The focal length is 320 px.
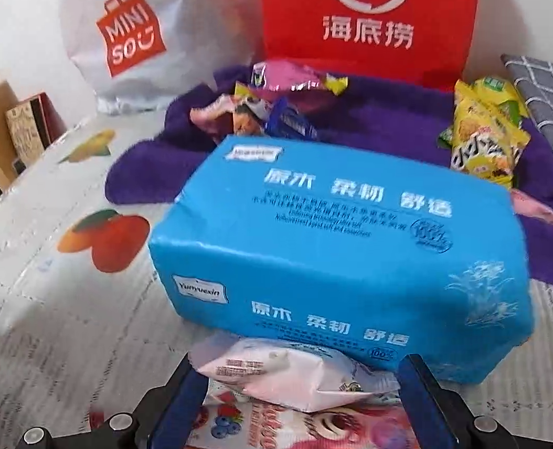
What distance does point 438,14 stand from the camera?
0.816ft

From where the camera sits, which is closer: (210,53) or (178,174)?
(178,174)

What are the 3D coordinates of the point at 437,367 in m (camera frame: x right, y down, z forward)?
(0.068, 0.058, 0.114)

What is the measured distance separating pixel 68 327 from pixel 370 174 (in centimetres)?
18.4

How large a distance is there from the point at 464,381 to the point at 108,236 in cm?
23.4

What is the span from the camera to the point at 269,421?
0.299 ft

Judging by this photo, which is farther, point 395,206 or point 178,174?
point 178,174

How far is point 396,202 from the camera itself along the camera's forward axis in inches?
4.77

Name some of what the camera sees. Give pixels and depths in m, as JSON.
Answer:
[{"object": "blue tissue pack", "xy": [339, 253], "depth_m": 0.108}]

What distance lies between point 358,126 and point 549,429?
28.4 centimetres

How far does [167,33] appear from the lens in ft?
0.997

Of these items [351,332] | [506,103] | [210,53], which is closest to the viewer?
[351,332]

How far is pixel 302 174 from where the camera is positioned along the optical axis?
0.137m

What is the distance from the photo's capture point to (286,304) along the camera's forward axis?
0.119 m

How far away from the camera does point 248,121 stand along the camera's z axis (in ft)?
0.700

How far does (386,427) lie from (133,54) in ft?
1.383

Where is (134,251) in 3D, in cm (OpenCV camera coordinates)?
(-9.3, 1.5, 19.7)

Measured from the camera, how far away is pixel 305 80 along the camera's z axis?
251mm
